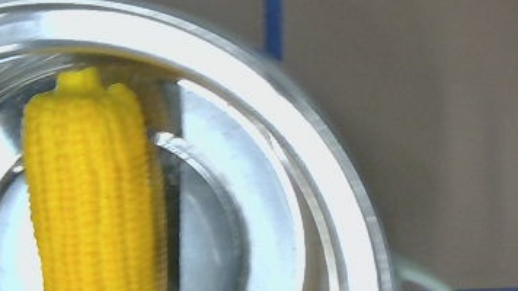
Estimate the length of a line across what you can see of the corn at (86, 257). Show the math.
Real size ≈ 5.4 cm
Opposite edges: (43, 264), (164, 245)
Size in pixels = √((164 - 43)² + (264 - 245)²) = 122 px
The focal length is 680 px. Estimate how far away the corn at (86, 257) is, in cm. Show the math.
Distance = focal length × real size / size in pixels = 680 × 5.4 / 122 = 30.1 cm
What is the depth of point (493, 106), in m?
0.376
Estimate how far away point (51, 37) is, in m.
0.251
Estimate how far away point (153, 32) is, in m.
0.249
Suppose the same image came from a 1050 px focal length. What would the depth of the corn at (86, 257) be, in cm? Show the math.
Distance = focal length × real size / size in pixels = 1050 × 5.4 / 122 = 46.5 cm
